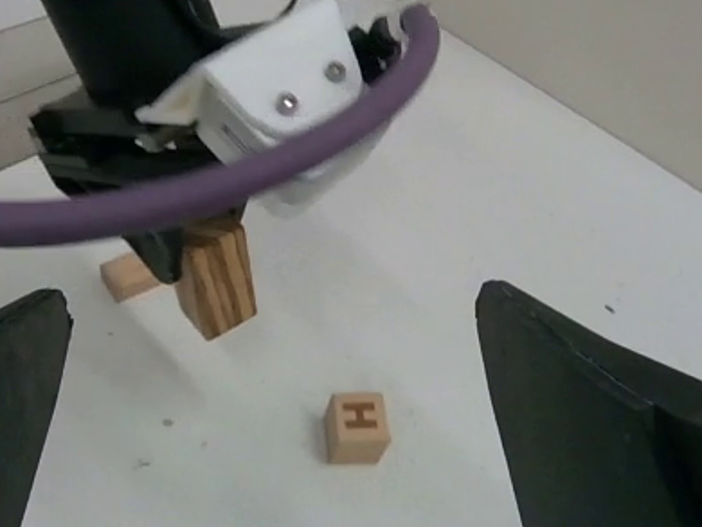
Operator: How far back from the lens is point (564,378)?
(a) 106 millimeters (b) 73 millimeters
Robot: (a)
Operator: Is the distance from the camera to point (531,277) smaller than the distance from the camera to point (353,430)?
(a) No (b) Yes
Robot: (a)
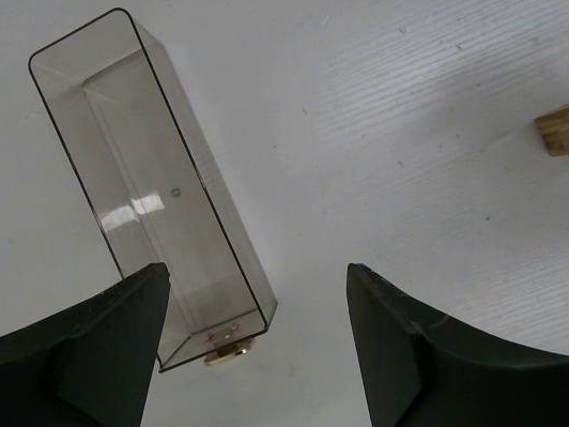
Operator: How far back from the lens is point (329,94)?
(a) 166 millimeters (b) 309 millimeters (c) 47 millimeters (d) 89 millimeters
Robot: (b)
